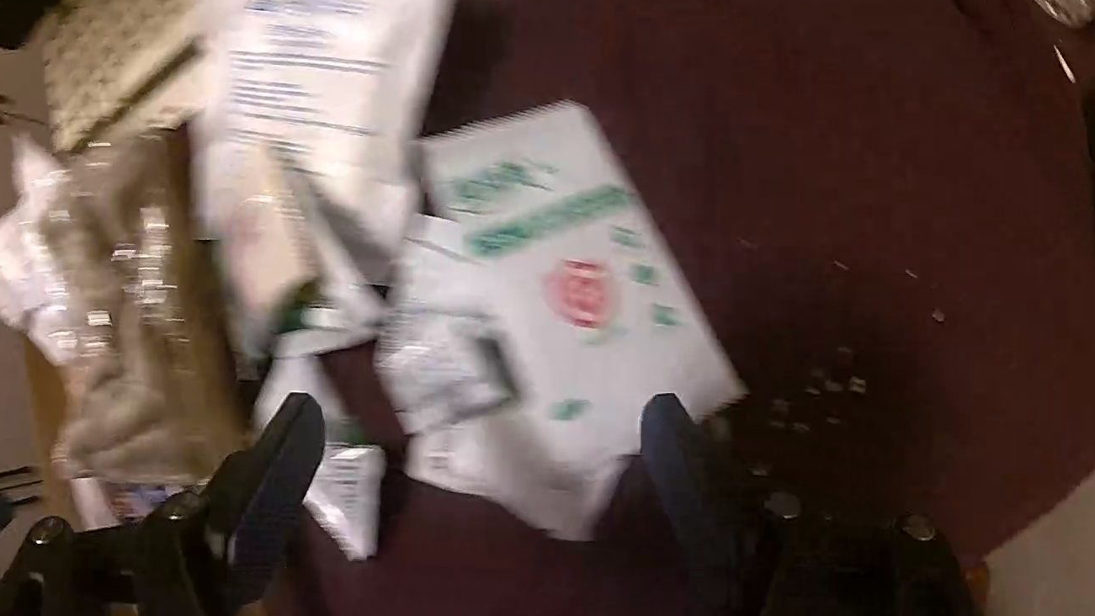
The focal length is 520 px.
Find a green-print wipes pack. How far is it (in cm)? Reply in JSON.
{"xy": [603, 325], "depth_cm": 18.1}
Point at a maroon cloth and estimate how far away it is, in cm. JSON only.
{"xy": [836, 104], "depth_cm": 15.8}
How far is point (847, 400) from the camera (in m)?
0.16
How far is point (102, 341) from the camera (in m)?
0.21
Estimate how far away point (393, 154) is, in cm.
19.1
